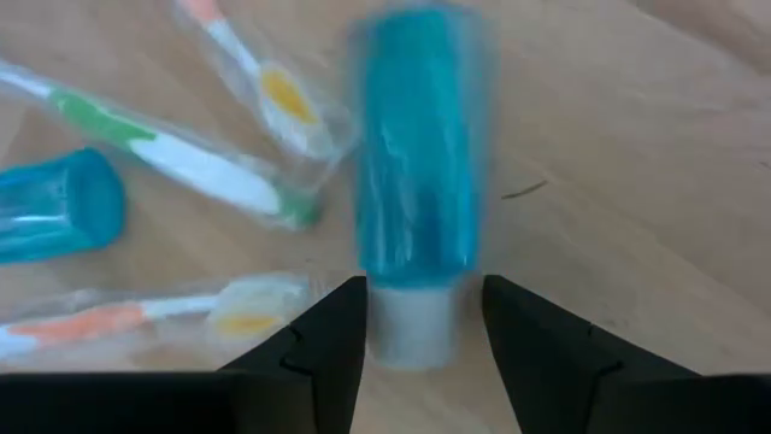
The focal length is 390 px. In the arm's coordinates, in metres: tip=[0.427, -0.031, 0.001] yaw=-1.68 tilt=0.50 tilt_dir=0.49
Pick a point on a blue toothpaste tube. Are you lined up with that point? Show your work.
Blue toothpaste tube: at (416, 181)
Spot straight below the gripper: (424, 288)
Offset right in the picture ≈ 0.000 m
Offset up in the picture ≈ 0.028 m
Picture right, in the arm's axes = (cos(yaw), sin(yaw)) = (cos(-1.68), sin(-1.68)) = (-0.109, -0.994)
Picture up, in the arm's axes = (-sin(yaw), cos(yaw)) = (0.994, -0.109)
Move = offset right × picture right + offset up × picture up = 0.000 × (-0.109, -0.994) + 0.028 × (0.994, -0.109) = (0.028, -0.003) m
Goal = tip + move = (0.427, -0.031) + (0.028, -0.003) = (0.455, -0.034) m
Distance to move = √(0.028² + (-0.003)²) = 0.028 m
Lined up (within 0.02 m)? 0.028 ≥ 0.02, so no
